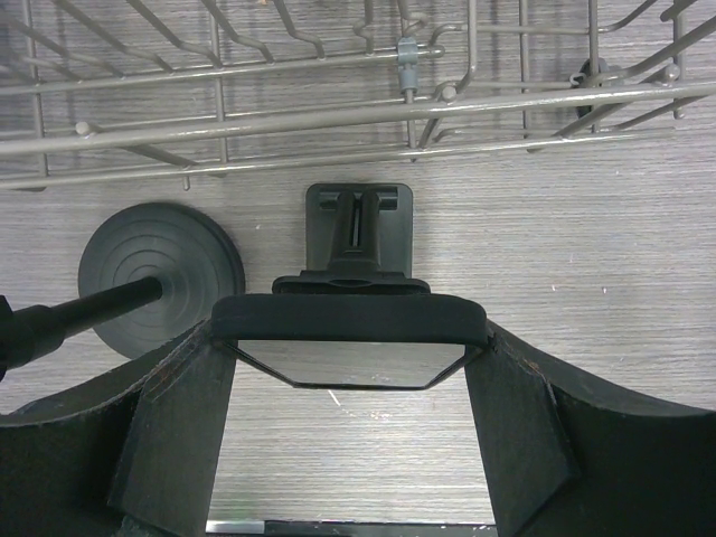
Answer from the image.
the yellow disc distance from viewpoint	not in view
